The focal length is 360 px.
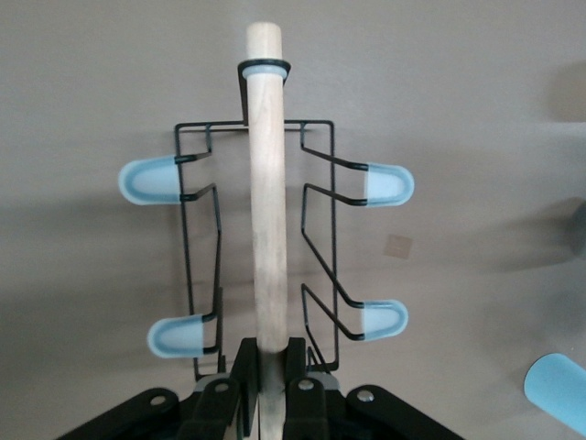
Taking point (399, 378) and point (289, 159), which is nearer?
point (289, 159)

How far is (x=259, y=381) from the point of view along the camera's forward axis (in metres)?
0.152

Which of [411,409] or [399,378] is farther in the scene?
[399,378]

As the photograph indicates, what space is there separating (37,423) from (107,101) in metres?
0.317

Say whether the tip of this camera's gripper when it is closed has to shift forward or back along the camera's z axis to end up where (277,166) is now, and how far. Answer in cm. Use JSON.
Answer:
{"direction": "back", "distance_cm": 2.5}

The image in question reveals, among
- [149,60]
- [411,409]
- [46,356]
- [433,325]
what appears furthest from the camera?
[433,325]

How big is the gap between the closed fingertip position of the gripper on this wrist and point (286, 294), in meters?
0.037

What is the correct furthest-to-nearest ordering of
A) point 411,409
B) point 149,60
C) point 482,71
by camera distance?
point 482,71 > point 149,60 > point 411,409

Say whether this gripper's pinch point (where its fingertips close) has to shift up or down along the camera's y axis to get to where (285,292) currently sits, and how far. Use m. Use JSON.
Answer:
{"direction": "up", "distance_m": 0.033}

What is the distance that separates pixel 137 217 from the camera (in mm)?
328

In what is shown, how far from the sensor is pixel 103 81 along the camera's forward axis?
30.1 cm

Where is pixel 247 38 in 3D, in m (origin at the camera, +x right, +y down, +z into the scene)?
(-0.018, -0.070, 0.133)

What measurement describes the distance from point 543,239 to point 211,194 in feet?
1.284

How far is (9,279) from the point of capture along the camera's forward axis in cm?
31.5

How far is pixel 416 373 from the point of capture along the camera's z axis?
42.5 cm

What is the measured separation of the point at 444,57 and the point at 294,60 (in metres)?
0.156

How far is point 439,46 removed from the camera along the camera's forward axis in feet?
1.163

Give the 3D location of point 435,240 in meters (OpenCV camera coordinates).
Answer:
(0.155, 0.019, 0.395)

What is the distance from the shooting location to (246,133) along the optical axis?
0.332 meters

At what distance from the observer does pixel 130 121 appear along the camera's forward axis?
1.021 ft

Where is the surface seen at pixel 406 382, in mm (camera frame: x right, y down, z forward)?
(134, 191, 425)

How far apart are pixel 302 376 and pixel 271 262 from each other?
44 mm

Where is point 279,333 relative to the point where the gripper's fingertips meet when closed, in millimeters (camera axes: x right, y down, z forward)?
(4, -17, -16)

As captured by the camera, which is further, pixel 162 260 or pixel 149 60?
pixel 162 260

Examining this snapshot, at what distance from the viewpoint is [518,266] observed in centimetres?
42.4

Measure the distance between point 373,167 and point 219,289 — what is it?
9.23 inches

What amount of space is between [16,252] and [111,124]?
0.142 m
